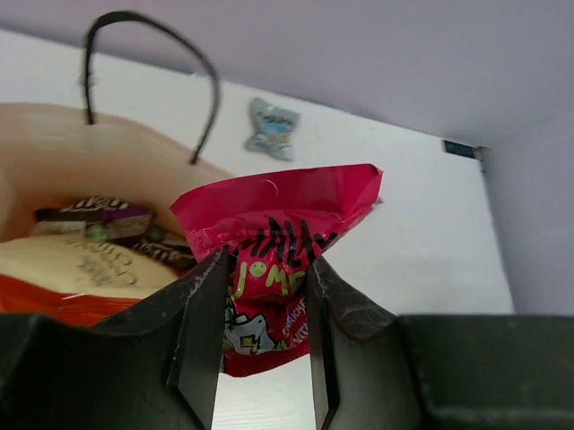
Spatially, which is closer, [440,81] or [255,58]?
[255,58]

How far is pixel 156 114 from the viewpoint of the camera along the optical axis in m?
0.536

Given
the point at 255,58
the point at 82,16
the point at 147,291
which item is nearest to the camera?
the point at 147,291

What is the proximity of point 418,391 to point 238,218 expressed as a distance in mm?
104

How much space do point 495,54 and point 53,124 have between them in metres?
0.640

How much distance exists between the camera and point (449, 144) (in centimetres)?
81.0

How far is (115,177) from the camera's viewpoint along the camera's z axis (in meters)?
0.316

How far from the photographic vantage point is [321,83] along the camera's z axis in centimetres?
62.6

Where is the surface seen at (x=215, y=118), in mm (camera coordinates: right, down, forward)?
(-107, -166, 585)

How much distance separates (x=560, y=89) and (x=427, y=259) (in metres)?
0.407

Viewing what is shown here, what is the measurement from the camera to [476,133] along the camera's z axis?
2.616ft

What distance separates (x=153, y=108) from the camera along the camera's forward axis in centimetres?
53.8

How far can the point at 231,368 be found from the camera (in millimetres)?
142

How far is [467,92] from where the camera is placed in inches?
26.05

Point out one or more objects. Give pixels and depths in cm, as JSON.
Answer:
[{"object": "magenta snack packet", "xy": [278, 246], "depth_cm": 13.2}, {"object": "red-orange-and-cream chip bag", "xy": [81, 273], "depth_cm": 24.0}]

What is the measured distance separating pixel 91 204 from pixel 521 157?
0.875 m

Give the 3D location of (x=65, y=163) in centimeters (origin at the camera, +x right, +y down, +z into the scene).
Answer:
(-17.8, -4.6, 28.9)
